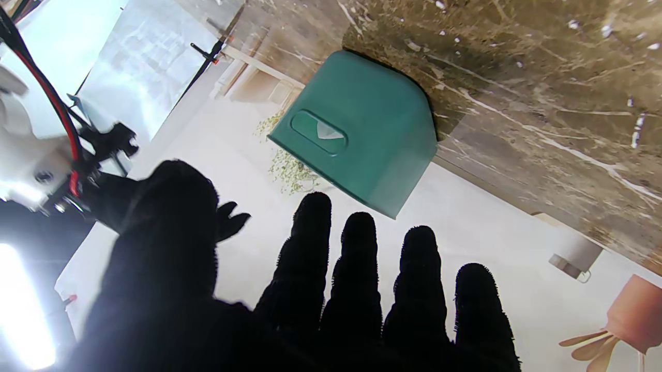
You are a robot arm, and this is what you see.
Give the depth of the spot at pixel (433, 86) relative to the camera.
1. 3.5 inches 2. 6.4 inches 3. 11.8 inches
3. 11.8 inches
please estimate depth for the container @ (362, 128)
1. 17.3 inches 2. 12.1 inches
2. 12.1 inches
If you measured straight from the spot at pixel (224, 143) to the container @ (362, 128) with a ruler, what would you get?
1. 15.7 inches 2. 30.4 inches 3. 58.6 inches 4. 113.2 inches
2. 30.4 inches
